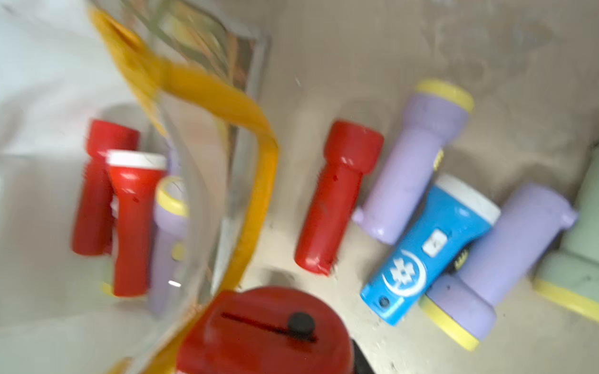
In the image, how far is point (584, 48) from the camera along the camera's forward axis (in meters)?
0.27

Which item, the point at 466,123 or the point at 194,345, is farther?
the point at 466,123

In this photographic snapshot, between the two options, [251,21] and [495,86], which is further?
[251,21]

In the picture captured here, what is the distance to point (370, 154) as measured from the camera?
261 mm

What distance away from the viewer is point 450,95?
0.24m

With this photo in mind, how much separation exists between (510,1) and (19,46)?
37.6 centimetres

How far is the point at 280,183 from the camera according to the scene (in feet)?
1.02

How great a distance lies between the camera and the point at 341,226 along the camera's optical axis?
27.0cm

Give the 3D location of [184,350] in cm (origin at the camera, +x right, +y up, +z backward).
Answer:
(-2.7, -3.6, -7.3)

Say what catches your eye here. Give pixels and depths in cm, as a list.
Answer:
- red flashlight (266,355): 7.0 cm

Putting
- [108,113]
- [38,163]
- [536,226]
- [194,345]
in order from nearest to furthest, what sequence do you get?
1. [194,345]
2. [536,226]
3. [38,163]
4. [108,113]

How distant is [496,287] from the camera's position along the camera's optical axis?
0.24 m

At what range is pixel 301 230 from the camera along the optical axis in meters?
0.30

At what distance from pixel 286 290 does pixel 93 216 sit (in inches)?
10.40

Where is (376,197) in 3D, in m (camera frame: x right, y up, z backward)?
(0.060, -0.007, -0.261)

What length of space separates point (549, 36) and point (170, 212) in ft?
1.08

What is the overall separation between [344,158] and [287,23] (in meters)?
0.15

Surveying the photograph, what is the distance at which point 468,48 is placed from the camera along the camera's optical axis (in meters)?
0.28
